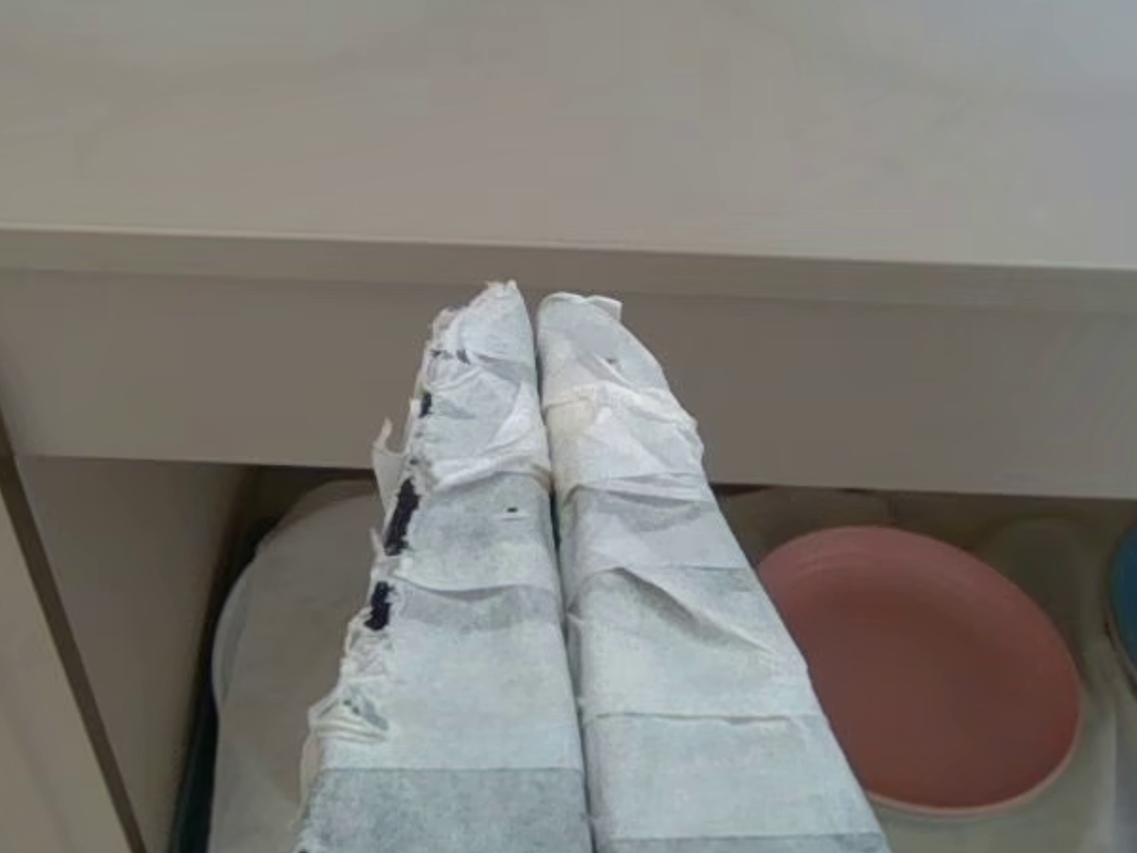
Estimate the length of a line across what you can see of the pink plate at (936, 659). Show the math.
True size: about 18.3 cm
Endpoints: (873, 527), (1005, 803)
Size in pixels = sqrt((1005 - 873)^2 + (803 - 527)^2) = 306 px
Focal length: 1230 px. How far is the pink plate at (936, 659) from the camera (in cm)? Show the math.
Depth = focal length * true size / size in pixels = 1230 * 18.3 / 306 = 73.6 cm
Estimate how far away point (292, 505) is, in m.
0.809
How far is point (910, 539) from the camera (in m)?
0.773
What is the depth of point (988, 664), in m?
0.728
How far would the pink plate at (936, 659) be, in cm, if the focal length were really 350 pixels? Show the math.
Depth = focal length * true size / size in pixels = 350 * 18.3 / 306 = 20.9 cm
